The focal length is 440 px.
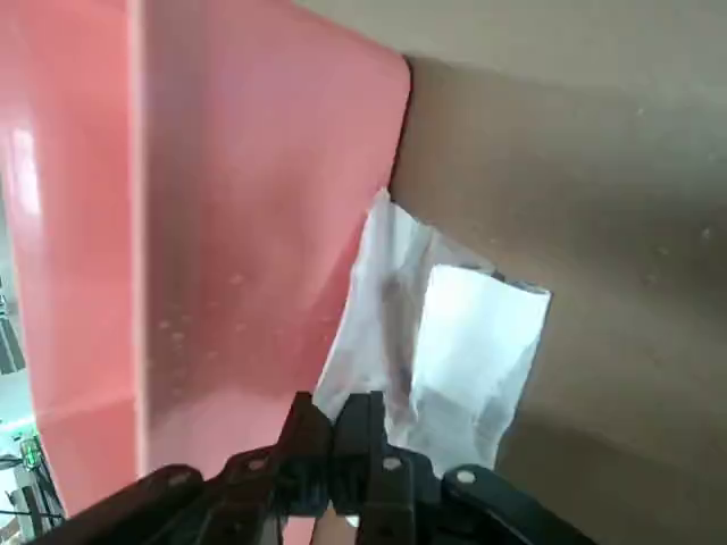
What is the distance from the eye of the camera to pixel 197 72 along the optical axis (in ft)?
0.33

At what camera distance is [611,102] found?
121mm

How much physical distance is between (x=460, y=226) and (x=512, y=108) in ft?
0.14

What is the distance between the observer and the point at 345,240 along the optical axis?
0.16 metres

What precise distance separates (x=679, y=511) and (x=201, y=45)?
174mm

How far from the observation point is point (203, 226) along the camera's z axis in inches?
4.61

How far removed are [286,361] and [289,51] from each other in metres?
0.10

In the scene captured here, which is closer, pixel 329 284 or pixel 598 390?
pixel 598 390

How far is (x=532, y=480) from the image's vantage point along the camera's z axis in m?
0.15

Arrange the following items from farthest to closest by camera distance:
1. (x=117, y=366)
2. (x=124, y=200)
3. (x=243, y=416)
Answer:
(x=117, y=366) → (x=124, y=200) → (x=243, y=416)

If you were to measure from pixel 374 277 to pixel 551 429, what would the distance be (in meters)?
0.08

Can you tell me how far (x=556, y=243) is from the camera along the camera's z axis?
13.7 centimetres

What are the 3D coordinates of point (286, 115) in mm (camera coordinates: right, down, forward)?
(-22, -45, 121)

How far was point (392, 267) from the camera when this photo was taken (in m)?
0.18

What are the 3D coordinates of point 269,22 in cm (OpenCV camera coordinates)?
(-2.4, -6.3, 10.7)

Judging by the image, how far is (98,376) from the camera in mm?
357

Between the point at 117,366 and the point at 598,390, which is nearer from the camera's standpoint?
the point at 598,390
